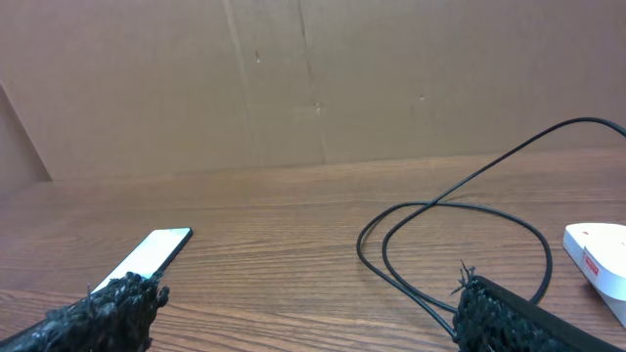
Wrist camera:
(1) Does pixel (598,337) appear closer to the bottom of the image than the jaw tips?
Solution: Yep.
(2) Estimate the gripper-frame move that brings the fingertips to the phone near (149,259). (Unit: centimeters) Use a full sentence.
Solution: In the end effector's own frame, reaching the phone near (149,259) takes a move of 22.8 cm left, 22.1 cm down and 28.0 cm forward.
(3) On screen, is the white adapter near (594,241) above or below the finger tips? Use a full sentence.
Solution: In the image, the white adapter near (594,241) is above the finger tips.
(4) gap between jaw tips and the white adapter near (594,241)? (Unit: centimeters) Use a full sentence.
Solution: The distance from the fingertips to the white adapter near (594,241) is 33.1 cm.
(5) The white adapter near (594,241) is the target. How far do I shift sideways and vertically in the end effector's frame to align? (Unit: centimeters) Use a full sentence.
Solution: To line the gripper up with the white adapter near (594,241) in its own frame, it should move 26.3 cm right and 10.7 cm down.
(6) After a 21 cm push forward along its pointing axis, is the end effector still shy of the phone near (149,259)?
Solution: Yep
